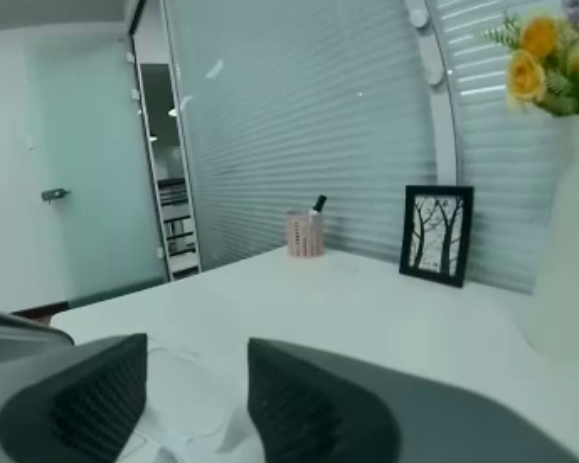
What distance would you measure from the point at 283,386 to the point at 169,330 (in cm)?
30.0

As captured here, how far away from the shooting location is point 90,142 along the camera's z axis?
147.5cm

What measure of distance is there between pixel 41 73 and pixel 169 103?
3.739 feet

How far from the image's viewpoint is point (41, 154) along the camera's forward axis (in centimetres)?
122.6

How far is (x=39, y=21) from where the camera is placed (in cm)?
98.0

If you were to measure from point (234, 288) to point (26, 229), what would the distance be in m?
1.979

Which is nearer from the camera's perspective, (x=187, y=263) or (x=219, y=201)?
(x=219, y=201)

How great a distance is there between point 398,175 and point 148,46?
2.409 meters

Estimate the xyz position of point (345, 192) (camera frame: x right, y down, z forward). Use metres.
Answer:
(0.130, -0.086, 0.594)

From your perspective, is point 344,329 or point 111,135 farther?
point 111,135

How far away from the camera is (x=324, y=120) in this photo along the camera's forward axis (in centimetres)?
58.1

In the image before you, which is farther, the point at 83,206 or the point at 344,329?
the point at 83,206

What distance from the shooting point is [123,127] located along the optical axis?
1644 millimetres

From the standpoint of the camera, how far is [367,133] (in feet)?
1.695

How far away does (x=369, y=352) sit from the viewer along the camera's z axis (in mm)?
285

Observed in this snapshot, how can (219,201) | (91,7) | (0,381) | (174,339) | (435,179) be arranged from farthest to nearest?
(91,7), (219,201), (435,179), (174,339), (0,381)

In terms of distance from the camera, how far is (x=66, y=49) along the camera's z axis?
1202 millimetres

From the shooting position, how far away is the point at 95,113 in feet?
4.815

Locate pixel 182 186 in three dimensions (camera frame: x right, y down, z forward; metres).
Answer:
(-0.945, -0.414, 2.105)

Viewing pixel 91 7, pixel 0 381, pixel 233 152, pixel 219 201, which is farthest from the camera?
pixel 91 7

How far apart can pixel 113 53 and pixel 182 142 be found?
140.6 cm

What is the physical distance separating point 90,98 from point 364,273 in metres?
2.218

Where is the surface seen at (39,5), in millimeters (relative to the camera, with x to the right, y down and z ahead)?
(-1898, -1957, 940)
